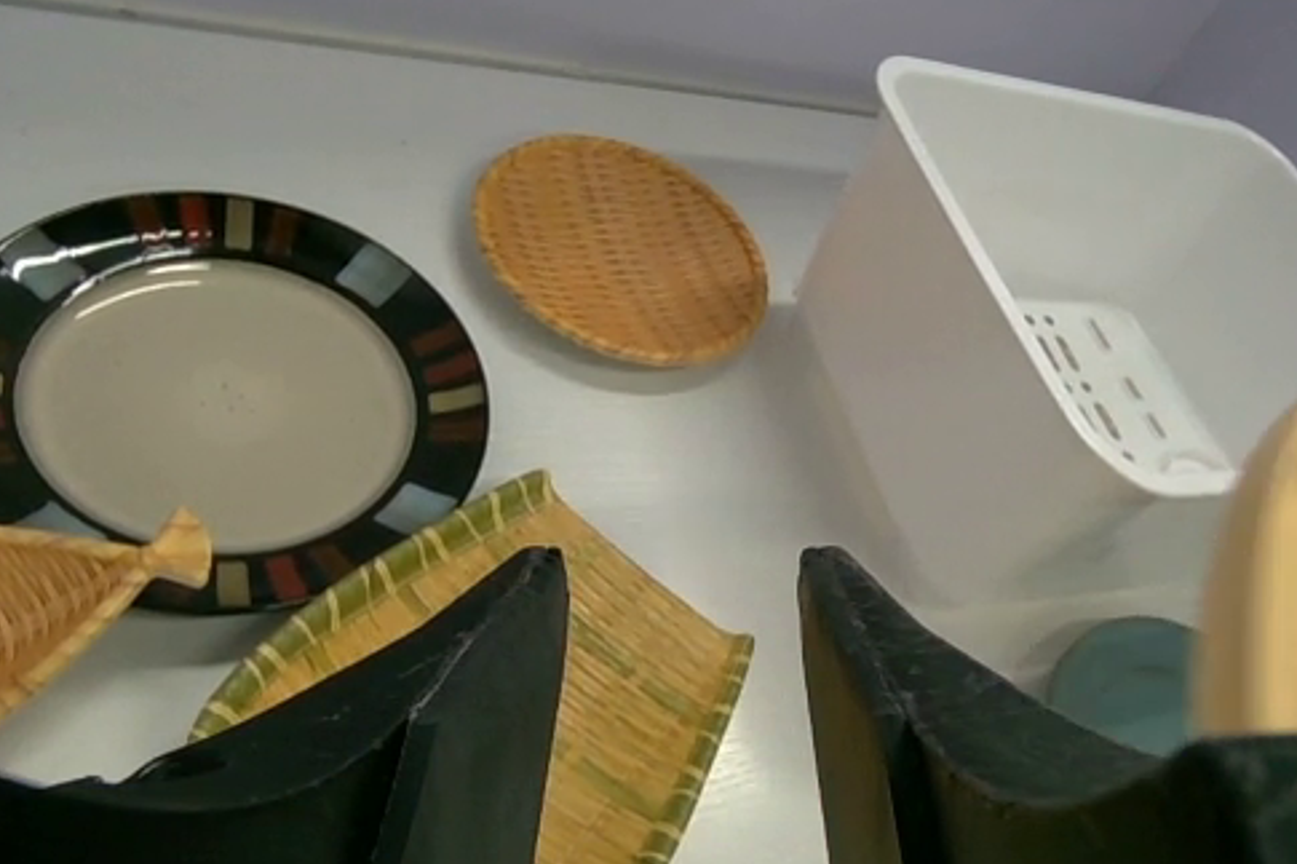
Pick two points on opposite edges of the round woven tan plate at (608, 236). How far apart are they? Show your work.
Actual span: about 17.5 cm
Opposite edges: (481, 180), (761, 320)
Span in the image = sqrt((761 - 481)^2 + (320 - 180)^2) = 313 px
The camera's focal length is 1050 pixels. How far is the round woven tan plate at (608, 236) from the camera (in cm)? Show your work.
Distance = focal length * actual span / span in the image = 1050 * 17.5 / 313 = 58.7 cm
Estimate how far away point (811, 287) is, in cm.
61.9
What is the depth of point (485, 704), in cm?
10.0
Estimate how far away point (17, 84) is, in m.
0.517
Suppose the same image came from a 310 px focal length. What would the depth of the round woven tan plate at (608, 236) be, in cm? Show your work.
Distance = focal length * actual span / span in the image = 310 * 17.5 / 313 = 17.3 cm
